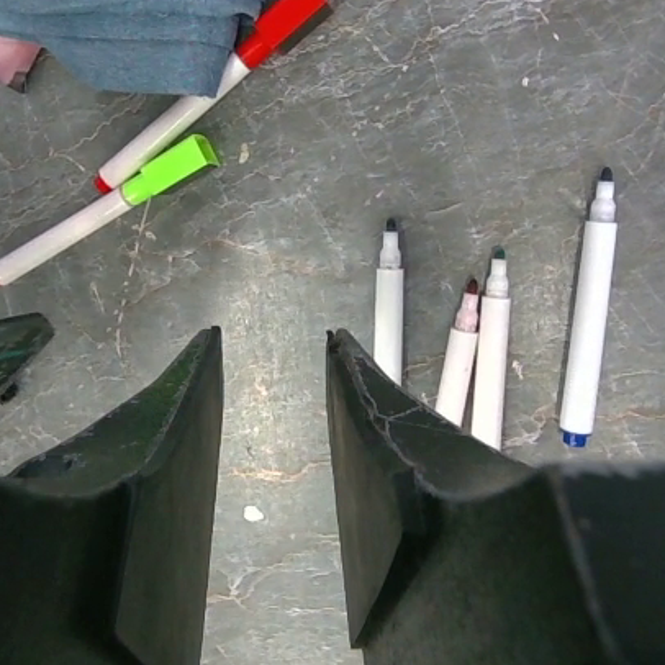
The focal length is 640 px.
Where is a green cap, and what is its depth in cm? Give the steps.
Position in the image: (192, 154)
Opposite edges: (121, 191), (211, 147)
Size in pixels = sqrt((211 - 121)**2 + (191 - 147)**2) = 100 px
Physical size ~ 3.7 cm
Depth = focal length * physical size / size in pixels = 640 * 3.7 / 100 = 23.7 cm
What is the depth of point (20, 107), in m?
0.249
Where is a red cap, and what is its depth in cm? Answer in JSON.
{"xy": [294, 10], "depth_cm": 20.4}
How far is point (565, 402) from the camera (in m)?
0.202
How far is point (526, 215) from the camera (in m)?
0.204
